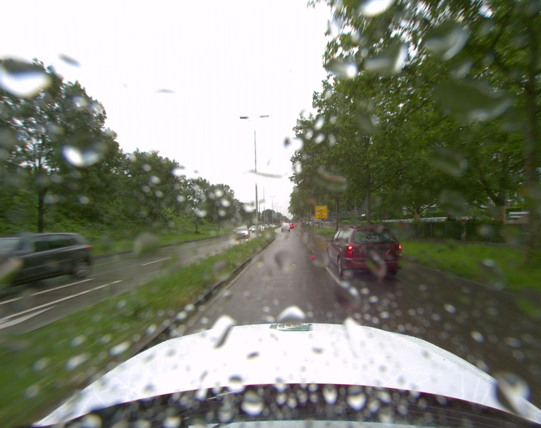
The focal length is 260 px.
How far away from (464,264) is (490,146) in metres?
6.47

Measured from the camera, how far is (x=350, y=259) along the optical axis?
6507 millimetres

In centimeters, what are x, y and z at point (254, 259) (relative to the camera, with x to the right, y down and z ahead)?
(-66, 199, 1158)

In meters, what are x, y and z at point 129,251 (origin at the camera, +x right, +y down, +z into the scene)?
(-11.01, 2.96, 21.32)

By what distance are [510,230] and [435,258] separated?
1126cm

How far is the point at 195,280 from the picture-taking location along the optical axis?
239 inches

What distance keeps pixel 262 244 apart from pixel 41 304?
12.2m

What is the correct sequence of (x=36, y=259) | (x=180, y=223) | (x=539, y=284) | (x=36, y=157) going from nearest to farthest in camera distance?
1. (x=539, y=284)
2. (x=36, y=259)
3. (x=36, y=157)
4. (x=180, y=223)

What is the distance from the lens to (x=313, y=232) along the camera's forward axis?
54.5 m

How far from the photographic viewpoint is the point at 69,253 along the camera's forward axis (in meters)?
8.90

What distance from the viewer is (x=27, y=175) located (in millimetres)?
16491

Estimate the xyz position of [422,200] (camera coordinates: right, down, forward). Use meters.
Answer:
(20.49, -1.80, 33.85)

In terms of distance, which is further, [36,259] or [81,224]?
[81,224]

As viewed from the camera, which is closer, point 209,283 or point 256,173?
point 209,283

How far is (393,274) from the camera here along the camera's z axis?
656cm

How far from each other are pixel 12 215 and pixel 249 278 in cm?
2689

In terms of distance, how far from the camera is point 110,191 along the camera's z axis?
843 inches

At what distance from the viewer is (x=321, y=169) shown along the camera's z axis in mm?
18691

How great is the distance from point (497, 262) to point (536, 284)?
283 cm

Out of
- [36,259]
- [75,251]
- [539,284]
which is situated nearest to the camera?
[539,284]

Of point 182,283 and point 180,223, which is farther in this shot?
point 180,223

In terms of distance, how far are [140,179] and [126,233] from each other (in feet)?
24.3

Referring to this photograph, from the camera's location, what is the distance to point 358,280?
6.31 m
